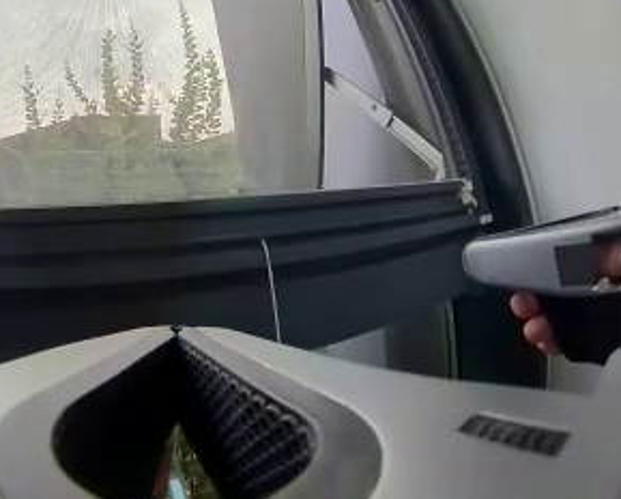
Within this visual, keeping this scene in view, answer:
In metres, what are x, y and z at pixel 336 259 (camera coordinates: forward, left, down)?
(0.296, -0.022, 0.008)

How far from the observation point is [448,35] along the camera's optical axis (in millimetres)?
437

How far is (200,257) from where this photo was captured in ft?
0.748

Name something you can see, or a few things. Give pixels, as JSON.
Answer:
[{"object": "thin white pull cord", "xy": [273, 302]}, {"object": "window", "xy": [125, 29]}]

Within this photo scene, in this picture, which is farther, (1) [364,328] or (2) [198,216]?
(1) [364,328]

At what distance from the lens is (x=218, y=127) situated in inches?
22.66

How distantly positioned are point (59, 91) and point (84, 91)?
0.045 metres

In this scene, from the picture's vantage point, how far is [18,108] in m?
0.345

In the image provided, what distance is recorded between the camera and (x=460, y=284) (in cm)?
42.1

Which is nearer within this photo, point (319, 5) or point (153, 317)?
point (153, 317)

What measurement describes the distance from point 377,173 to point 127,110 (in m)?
0.494

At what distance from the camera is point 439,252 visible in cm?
38.9

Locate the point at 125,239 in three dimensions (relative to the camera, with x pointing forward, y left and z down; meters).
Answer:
(0.200, 0.123, -0.002)

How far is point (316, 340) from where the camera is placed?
296 millimetres

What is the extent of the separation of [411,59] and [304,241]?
357 mm

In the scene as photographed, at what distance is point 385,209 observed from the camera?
0.336 meters

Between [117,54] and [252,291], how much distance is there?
0.479 meters
